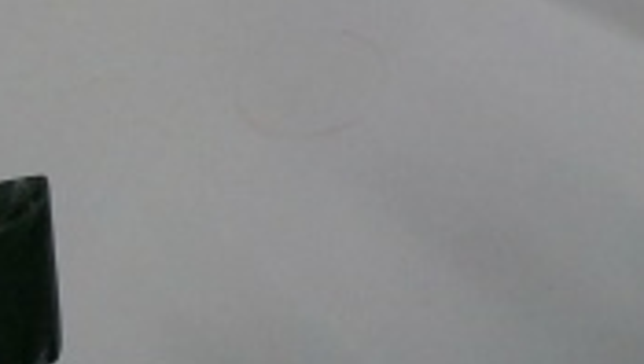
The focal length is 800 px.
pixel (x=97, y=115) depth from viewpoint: 21.0 centimetres
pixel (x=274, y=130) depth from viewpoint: 19.7 centimetres
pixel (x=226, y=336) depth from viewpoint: 16.4 centimetres
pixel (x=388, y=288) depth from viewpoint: 16.5 centimetres
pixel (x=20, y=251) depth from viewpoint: 7.8 centimetres
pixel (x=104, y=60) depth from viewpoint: 22.4 centimetres
